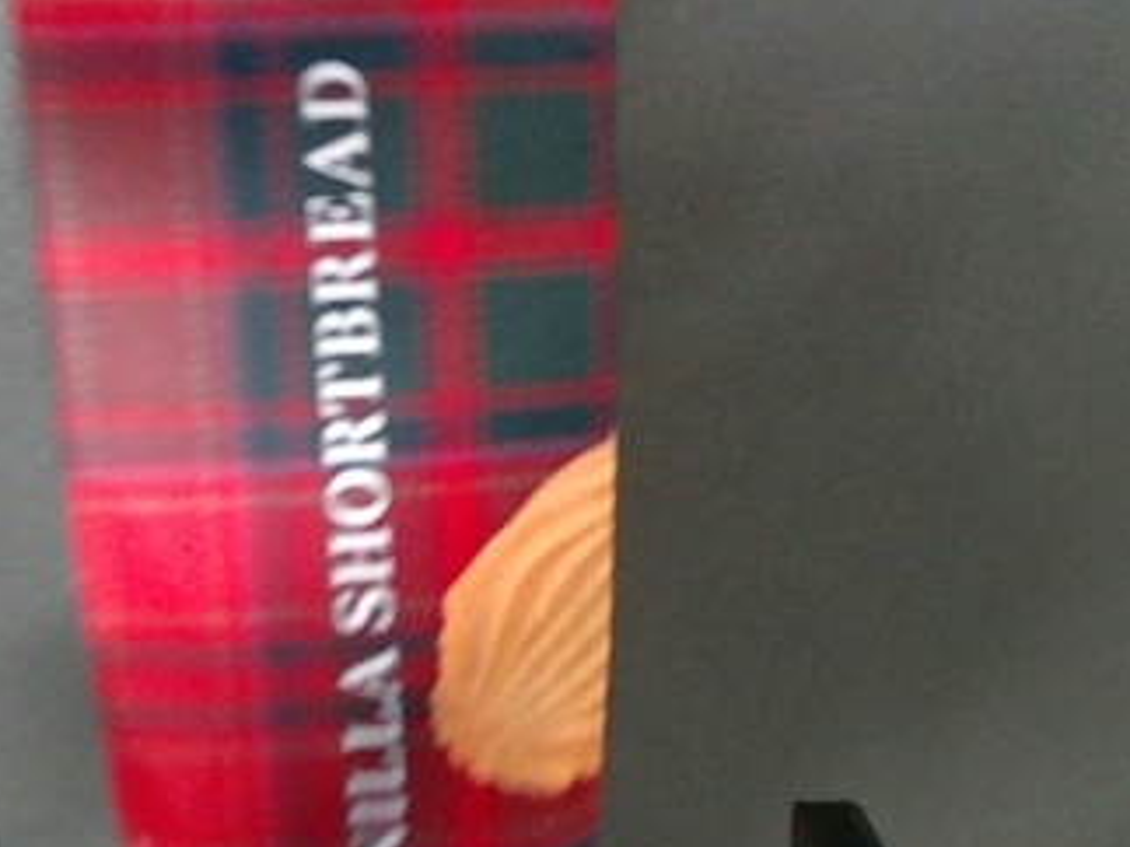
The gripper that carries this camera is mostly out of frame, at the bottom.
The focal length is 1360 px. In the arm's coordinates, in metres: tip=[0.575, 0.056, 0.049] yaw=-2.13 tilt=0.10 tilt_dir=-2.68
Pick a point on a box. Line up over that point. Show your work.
Box: pixel (320, 432)
Spot straight below the gripper: (385, 813)
Error right in the image ≈ -0.004 m
Error up in the image ≈ 0.063 m
Image right, in the arm's axes = (cos(yaw), sin(yaw)) = (cos(-2.13), sin(-2.13)) = (-0.531, -0.848)
Image up, in the arm's axes = (-sin(yaw), cos(yaw)) = (0.848, -0.531)
Move = error right × image right + error up × image up = -0.004 × (-0.531, -0.848) + 0.063 × (0.848, -0.531) = (0.056, -0.030) m
Goal = tip + move = (0.575, 0.056) + (0.056, -0.030) = (0.631, 0.026) m
Distance to move = √(0.056² + (-0.030)²) = 0.064 m
Lined up to begin with (within 0.02 m)? 0.064 ≥ 0.02, so no
